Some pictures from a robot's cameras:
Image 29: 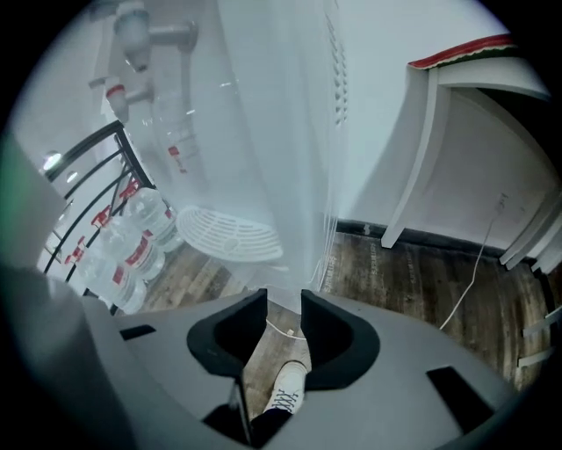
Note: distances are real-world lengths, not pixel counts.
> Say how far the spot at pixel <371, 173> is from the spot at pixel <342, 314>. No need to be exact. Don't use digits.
Five hundred thirty-two millimetres.
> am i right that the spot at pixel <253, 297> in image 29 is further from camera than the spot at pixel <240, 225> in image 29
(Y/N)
N.
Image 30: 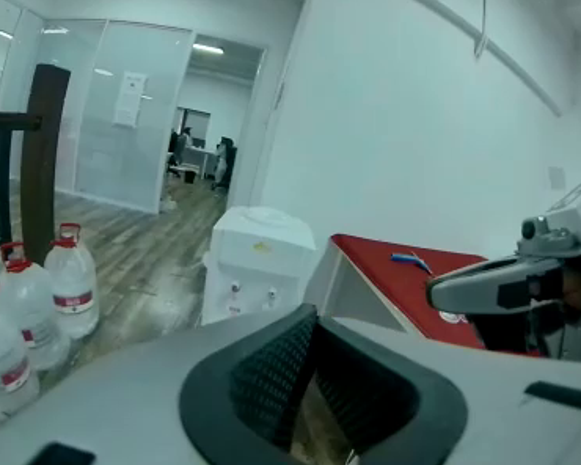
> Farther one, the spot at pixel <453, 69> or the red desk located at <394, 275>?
The spot at pixel <453, 69>.
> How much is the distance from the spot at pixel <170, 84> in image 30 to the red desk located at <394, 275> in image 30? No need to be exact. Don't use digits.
Three thousand one hundred sixty-four millimetres.
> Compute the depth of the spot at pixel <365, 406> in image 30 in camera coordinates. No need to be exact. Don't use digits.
Seventy-two millimetres.
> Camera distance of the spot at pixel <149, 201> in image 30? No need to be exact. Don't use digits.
Two thousand eight hundred sixty-six millimetres.
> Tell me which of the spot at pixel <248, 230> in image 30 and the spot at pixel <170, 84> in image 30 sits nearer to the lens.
The spot at pixel <248, 230> in image 30.
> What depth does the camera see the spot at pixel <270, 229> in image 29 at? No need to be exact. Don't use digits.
One hundred fifty-seven millimetres.
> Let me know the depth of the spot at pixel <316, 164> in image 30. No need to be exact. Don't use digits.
One thousand fifty-seven millimetres.
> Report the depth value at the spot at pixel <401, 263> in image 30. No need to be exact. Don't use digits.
Nine hundred fifty millimetres.
